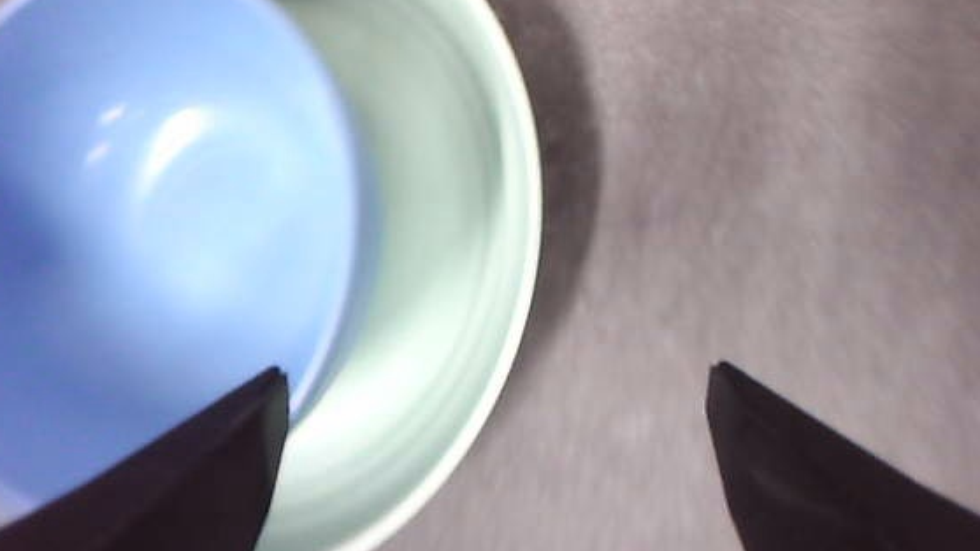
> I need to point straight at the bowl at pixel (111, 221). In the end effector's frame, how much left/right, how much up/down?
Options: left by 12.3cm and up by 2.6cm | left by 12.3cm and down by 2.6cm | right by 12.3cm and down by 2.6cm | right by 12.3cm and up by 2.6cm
left by 12.3cm and down by 2.6cm
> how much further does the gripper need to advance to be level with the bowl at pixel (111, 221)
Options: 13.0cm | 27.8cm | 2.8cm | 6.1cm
13.0cm
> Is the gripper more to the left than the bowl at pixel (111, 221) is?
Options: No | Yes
No
